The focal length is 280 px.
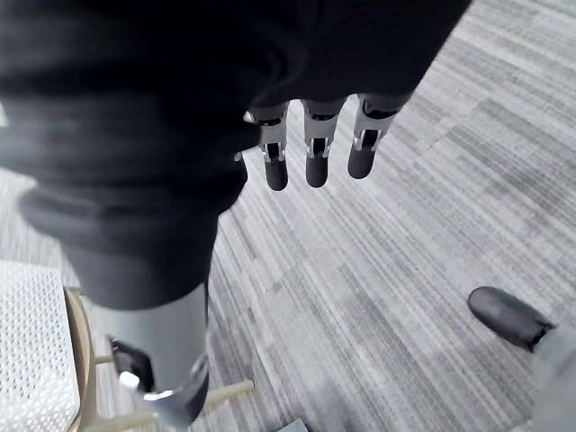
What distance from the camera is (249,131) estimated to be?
0.064 metres

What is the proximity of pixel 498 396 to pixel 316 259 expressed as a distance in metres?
0.402

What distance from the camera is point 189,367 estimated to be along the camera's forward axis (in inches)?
2.86

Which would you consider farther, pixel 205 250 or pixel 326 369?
pixel 326 369

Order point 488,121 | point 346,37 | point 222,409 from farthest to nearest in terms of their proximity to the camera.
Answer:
point 222,409 → point 488,121 → point 346,37

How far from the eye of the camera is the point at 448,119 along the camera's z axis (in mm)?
602

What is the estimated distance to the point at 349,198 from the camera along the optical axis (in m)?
0.677

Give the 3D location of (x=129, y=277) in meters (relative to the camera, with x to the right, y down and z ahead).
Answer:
(-0.030, 0.010, 0.060)

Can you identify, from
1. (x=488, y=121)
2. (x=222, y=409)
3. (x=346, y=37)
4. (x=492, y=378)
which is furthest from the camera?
(x=222, y=409)

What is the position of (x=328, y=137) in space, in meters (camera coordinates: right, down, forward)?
(0.030, -0.053, 0.161)

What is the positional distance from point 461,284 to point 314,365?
1.140 feet

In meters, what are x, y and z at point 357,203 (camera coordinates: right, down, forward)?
(0.195, -0.061, 0.664)

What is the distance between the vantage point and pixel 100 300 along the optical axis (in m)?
0.063

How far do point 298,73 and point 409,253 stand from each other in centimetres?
58.4

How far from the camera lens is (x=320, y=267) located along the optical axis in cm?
68.2

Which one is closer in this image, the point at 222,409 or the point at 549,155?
the point at 549,155

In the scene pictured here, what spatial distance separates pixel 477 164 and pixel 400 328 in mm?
355

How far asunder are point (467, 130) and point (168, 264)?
0.694 m

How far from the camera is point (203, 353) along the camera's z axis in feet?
0.256

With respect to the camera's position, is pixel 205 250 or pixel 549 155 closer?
pixel 205 250

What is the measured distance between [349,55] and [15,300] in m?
0.640

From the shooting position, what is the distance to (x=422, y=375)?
20.65 inches

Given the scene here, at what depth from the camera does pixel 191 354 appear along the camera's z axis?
0.236ft
